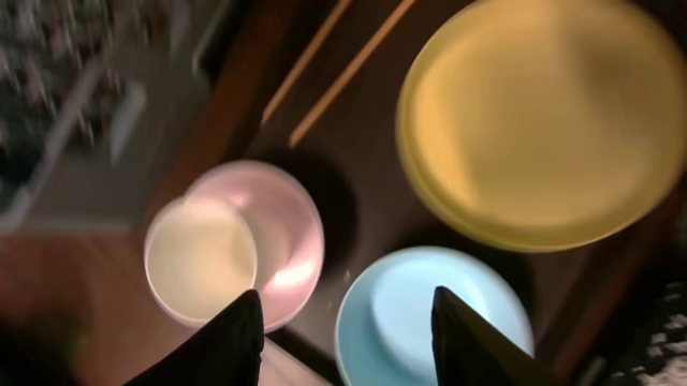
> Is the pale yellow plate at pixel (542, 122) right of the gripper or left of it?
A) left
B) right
B
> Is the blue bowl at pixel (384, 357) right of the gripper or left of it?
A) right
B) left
A
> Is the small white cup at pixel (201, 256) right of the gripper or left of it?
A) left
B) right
A
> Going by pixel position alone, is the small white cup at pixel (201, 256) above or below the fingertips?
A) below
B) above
B
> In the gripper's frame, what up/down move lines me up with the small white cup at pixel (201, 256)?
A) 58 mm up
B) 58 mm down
B
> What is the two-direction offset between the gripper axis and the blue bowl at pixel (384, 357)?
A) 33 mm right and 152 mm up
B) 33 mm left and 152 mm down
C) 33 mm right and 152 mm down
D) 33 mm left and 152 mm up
C
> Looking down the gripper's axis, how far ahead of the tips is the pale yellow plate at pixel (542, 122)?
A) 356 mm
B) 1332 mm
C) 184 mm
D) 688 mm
C
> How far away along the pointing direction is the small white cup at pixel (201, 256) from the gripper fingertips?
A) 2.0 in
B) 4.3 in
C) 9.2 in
B
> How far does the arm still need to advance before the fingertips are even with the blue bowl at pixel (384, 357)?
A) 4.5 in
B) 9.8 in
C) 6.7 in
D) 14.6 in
A
